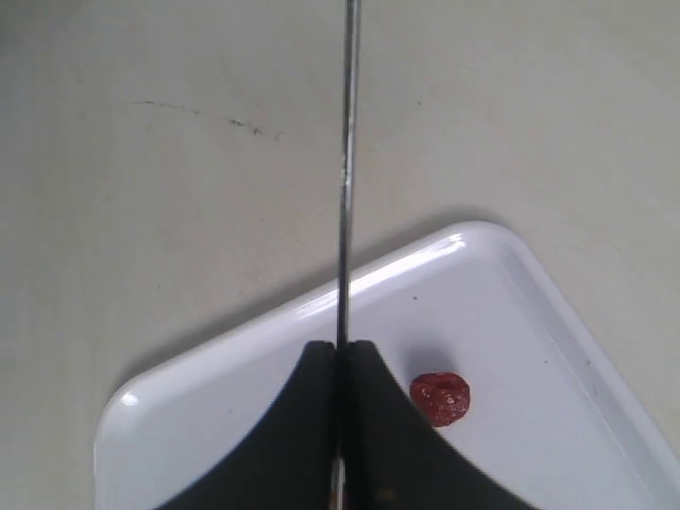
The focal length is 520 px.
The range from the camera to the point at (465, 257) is 11 inches.
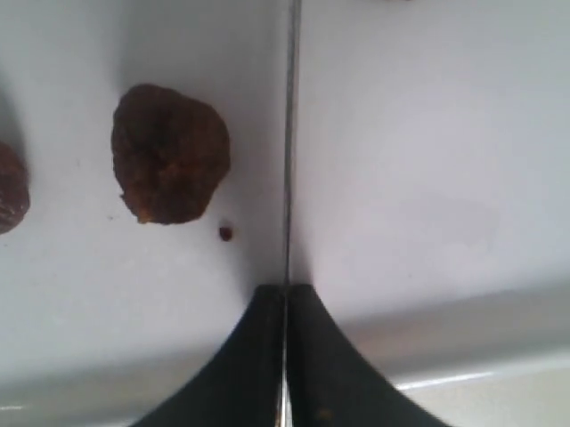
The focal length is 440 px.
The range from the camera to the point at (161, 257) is 5 inches.
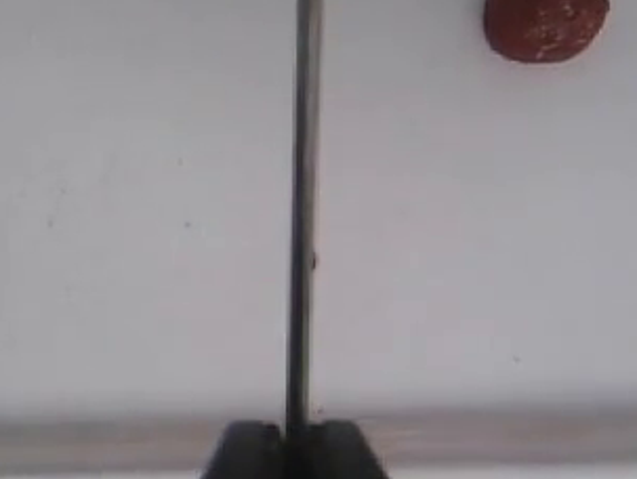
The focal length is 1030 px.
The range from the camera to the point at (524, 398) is 9 inches.
